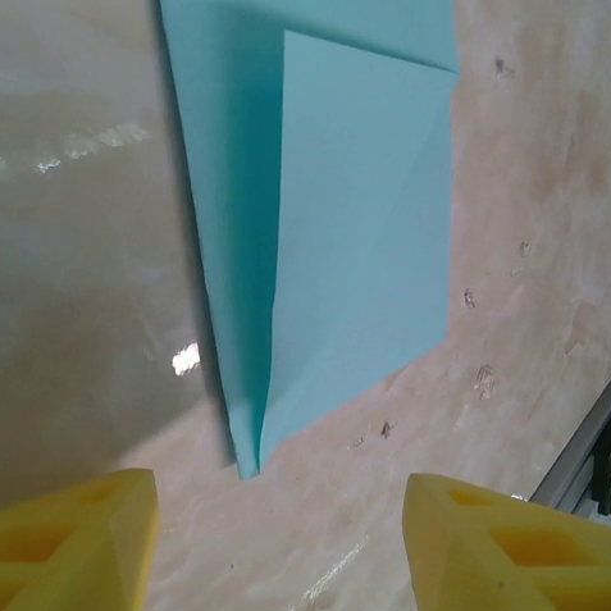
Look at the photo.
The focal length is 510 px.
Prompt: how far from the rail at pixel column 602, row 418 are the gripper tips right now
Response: 33.9 centimeters

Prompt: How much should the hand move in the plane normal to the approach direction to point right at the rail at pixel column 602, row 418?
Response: right 22.2 centimeters; down 14.5 centimeters

